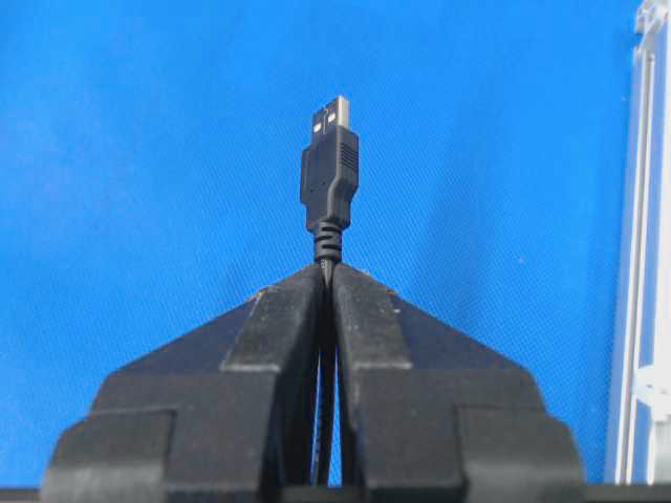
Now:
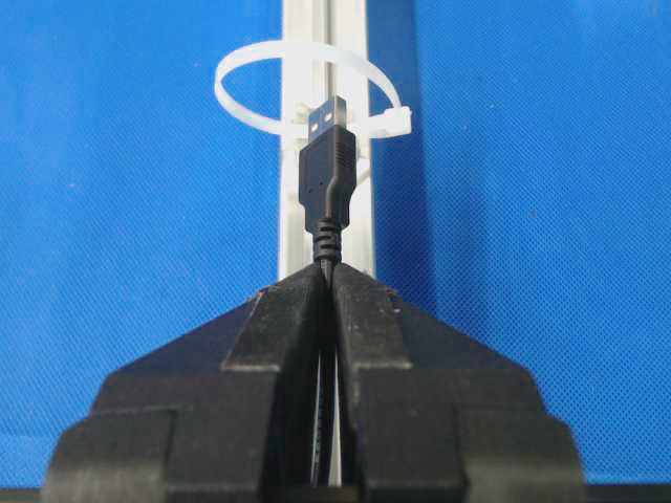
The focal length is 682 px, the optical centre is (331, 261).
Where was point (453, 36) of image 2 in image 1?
out of view
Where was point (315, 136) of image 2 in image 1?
moved
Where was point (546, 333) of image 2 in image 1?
out of view
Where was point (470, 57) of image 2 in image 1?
out of view
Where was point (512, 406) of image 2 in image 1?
on the gripper
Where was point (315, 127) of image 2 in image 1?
moved
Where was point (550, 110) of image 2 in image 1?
out of view
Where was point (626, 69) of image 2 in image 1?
out of view
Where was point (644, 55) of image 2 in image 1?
out of view
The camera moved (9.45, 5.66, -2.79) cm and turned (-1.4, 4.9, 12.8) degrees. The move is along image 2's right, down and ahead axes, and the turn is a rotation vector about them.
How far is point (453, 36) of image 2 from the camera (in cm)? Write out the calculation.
Same point in image 1: out of view, so can't triangulate
Depth by eye ≈ 27.1 cm
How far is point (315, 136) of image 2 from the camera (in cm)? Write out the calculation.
Same point in image 1: it moved, so can't triangulate
Depth by eye ≈ 16.1 cm
